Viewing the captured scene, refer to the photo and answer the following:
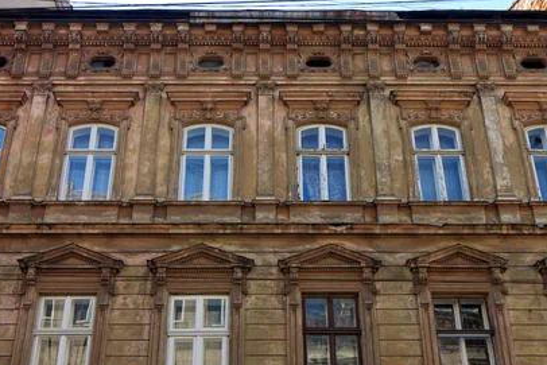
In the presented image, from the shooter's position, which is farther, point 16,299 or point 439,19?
point 439,19

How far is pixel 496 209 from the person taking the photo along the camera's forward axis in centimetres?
1360

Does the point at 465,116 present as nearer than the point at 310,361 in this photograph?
No

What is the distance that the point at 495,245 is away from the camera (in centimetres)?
1314

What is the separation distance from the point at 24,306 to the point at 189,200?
11.5 ft

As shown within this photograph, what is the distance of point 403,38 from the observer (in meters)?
15.5

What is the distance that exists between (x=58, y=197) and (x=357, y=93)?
250 inches

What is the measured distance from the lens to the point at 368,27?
15.5 metres

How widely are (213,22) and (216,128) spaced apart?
8.03 feet

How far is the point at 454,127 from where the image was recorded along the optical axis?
14853 mm

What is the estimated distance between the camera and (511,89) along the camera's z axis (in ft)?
49.4

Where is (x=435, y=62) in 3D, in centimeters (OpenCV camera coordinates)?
(348, -257, 1563)

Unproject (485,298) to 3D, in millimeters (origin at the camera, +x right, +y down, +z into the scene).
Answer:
(3749, 2048, 12797)

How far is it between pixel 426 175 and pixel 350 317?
3425 mm

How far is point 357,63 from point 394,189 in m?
3.20

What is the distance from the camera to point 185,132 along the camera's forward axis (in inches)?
579

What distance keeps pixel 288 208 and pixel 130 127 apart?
3705 millimetres

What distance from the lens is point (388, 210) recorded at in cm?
1350

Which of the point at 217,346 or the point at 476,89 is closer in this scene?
the point at 217,346

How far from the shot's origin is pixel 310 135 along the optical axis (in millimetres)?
14782

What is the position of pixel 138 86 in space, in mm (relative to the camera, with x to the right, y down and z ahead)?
(-2823, -1993, 15060)
